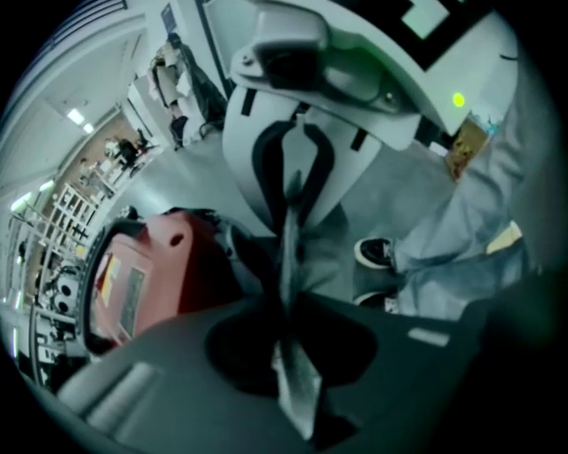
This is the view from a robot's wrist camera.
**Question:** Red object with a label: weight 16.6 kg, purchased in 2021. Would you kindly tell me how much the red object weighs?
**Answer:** 16.6 kg

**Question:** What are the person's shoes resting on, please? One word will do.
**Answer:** Floor

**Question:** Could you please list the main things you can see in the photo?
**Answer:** I can see a red and black object, a person's legs and shoes, hanging clothes, shelving and parts of a gripper.

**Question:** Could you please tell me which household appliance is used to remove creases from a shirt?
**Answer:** An iron

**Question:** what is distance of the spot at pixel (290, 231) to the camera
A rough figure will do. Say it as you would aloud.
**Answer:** Eleven centimetres.

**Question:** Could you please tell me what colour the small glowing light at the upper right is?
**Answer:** Yellow-green

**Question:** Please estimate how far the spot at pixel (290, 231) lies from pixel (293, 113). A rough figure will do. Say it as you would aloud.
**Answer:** Nine centimetres.

